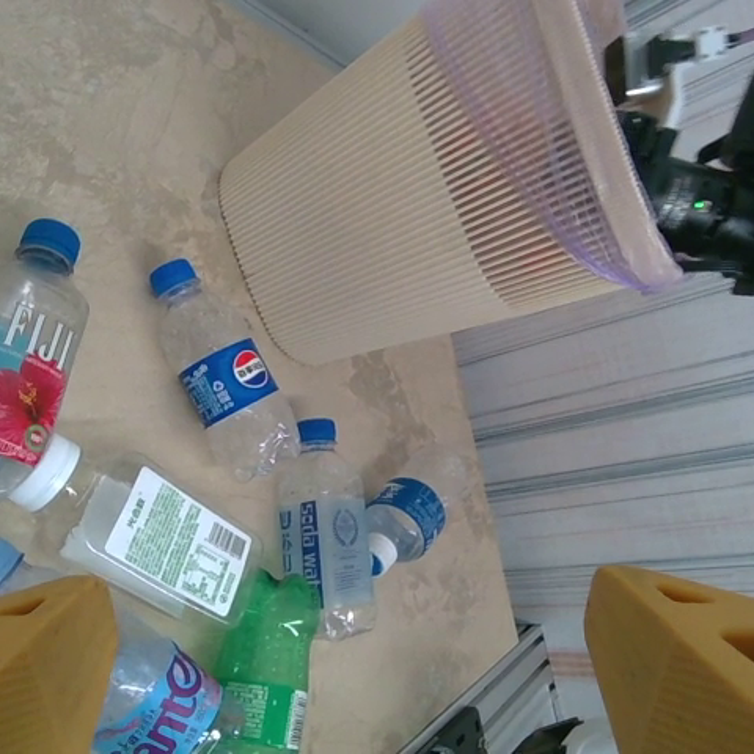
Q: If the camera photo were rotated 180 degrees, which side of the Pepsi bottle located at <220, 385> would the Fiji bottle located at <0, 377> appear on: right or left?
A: Right.
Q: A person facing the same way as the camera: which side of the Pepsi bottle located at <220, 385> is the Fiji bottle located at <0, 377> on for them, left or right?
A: Left.
